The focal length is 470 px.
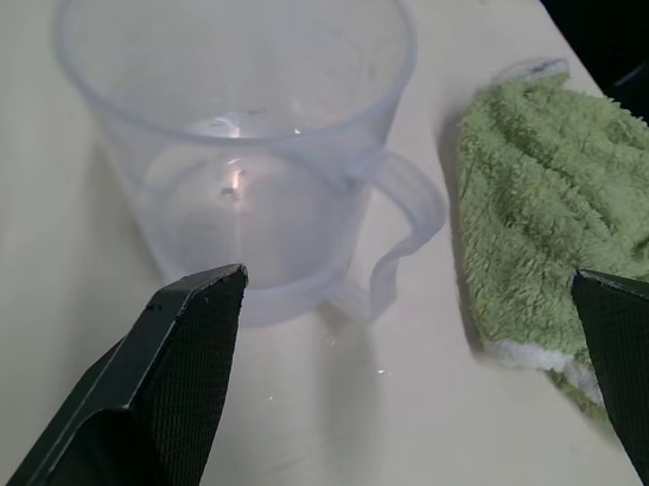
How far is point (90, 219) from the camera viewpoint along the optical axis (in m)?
0.199

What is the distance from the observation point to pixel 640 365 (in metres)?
0.075

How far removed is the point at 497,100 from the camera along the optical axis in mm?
237

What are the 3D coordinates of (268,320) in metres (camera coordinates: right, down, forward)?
(-0.022, 0.031, 0.186)

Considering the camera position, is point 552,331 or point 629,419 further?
point 552,331

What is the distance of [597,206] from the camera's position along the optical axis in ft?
0.645

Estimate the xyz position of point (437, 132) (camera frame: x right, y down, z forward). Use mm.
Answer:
(61, -60, 252)

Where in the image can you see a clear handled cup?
(241, 139)

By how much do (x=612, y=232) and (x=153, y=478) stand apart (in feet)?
0.641

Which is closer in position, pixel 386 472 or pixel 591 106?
pixel 386 472

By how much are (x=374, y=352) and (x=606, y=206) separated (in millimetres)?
116

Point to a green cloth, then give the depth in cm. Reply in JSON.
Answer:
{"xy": [560, 222], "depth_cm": 19.0}

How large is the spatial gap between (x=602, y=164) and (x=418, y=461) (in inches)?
6.11

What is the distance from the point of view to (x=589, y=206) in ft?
0.633

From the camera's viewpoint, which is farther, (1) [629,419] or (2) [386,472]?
(2) [386,472]

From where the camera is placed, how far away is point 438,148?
245 millimetres

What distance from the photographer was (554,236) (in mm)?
189

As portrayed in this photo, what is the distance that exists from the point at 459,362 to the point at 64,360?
0.486 ft

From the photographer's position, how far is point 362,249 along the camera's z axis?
0.208 m
